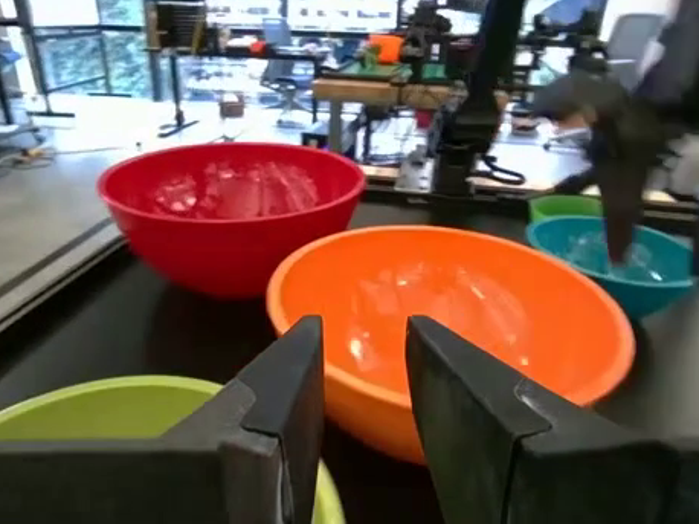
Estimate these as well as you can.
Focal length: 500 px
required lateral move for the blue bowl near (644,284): right
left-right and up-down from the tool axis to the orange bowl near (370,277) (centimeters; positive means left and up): (-3.1, -10.2)
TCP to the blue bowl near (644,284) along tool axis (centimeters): 27.1
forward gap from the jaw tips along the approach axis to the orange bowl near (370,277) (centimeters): 27.9
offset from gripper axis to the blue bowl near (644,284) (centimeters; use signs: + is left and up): (-25.5, -10.6)
